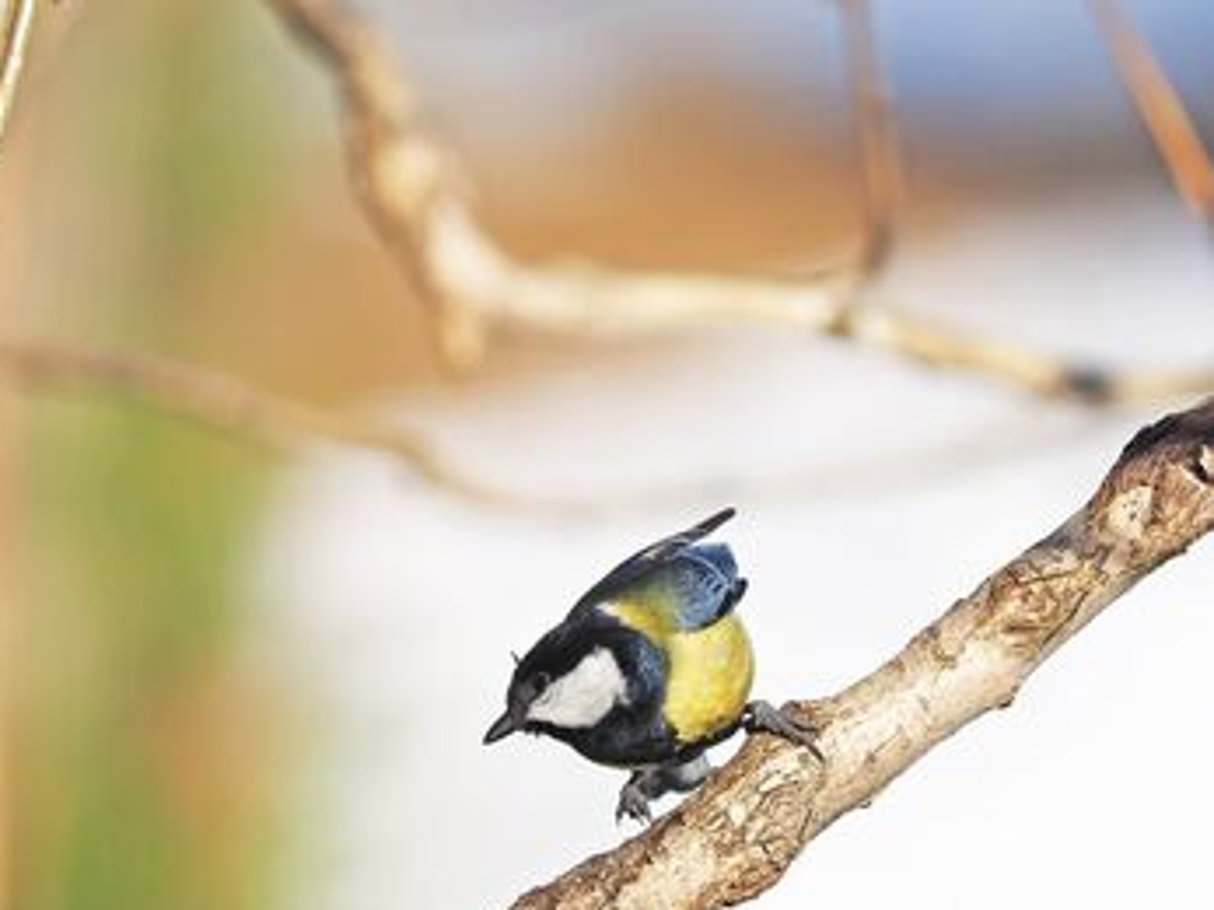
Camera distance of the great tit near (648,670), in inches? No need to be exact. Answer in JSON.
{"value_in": 36}
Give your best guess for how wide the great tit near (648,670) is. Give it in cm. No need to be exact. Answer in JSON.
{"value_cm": 6}
